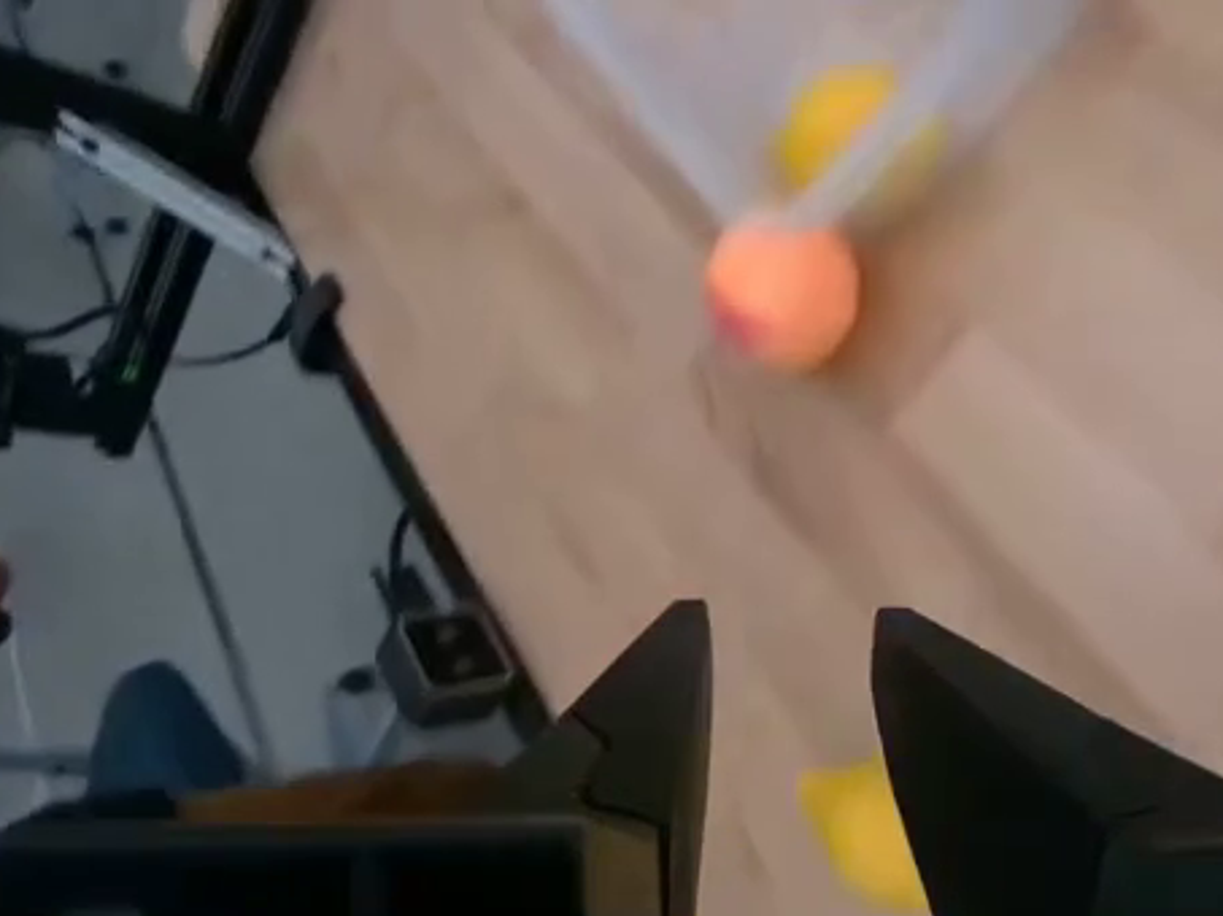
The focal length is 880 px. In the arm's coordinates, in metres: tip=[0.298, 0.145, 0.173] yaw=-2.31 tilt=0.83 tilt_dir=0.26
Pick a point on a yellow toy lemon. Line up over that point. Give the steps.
Yellow toy lemon: at (846, 95)
Where the gripper would land: (1169, 590)
Gap right in the picture: about -0.070 m
Gap up in the picture: about 0.143 m
Picture right, in the arm's axes = (cos(yaw), sin(yaw)) = (cos(-2.31), sin(-2.31)) = (-0.674, -0.739)
Picture up, in the arm's axes = (-sin(yaw), cos(yaw)) = (0.739, -0.674)
Move = gap right * picture right + gap up * picture up = -0.070 * (-0.674, -0.739) + 0.143 * (0.739, -0.674) = (0.153, -0.045) m
New position = tip + move = (0.298, 0.145) + (0.153, -0.045) = (0.451, 0.100) m
Distance to move = sqrt(0.153^2 + (-0.045)^2) = 0.159 m
Lined up before moving (within 0.02 m)? 0.159 >= 0.02, so no
